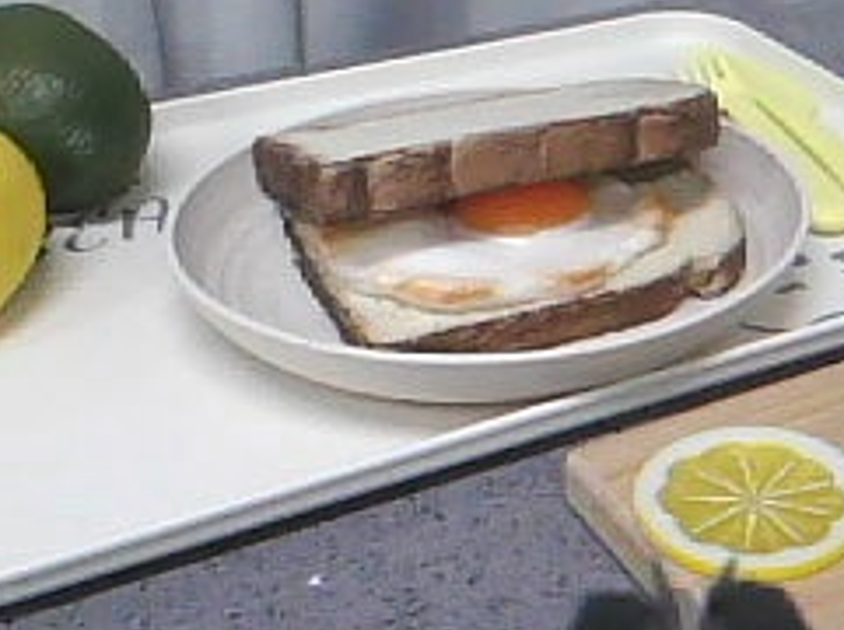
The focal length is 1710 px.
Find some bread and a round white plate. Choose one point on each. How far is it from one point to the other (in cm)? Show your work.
Bread: at (418, 152), depth: about 49.3 cm
Round white plate: at (232, 253), depth: about 56.3 cm
Gap across the image: about 7.6 cm
Depth gap = 56.3 - 49.3 = 7.0 cm
Total distance = sqrt(gap across the image^2 + depth gap^2) = sqrt(7.6^2 + 7.0^2) = 10.3 cm
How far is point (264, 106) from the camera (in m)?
0.668
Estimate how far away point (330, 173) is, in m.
0.481
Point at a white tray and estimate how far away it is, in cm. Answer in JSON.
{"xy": [92, 439], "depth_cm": 47.3}
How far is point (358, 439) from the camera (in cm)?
47.5
